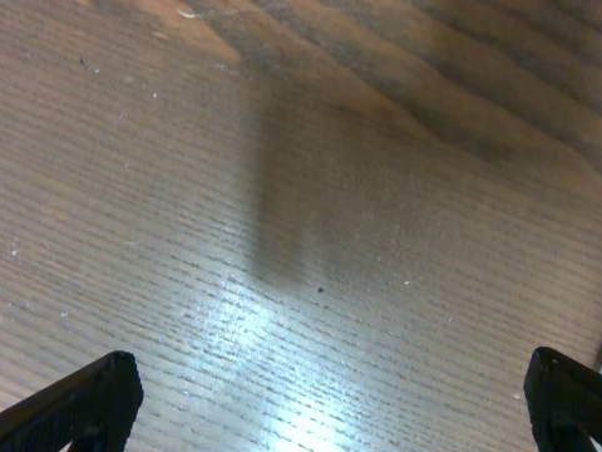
* **Euclidean the surface at <164, 89>–the surface at <469, 393>:** 17 centimetres.
* **range to the surface at <304, 239>:** 16 centimetres.
* **camera depth of the surface at <537, 43>:** 14 centimetres.
* **depth to the surface at <468, 84>:** 15 centimetres.
* **the surface at <216, 313> z-depth:** 17 centimetres.
